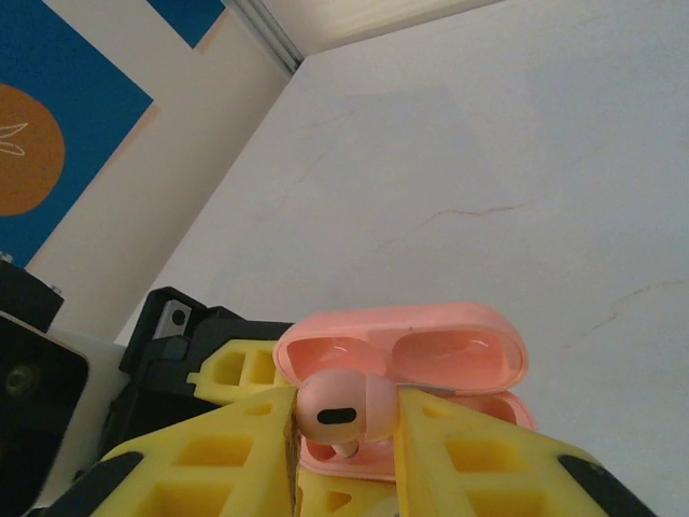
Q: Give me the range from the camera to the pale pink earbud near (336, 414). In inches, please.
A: about 3.2in
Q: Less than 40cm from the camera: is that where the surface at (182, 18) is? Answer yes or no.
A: no
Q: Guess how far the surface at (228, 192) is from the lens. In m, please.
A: about 0.617m
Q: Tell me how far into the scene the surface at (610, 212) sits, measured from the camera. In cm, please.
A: about 27.8cm
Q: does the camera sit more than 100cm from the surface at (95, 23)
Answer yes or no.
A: no
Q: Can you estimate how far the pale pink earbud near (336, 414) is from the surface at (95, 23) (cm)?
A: about 68.4cm
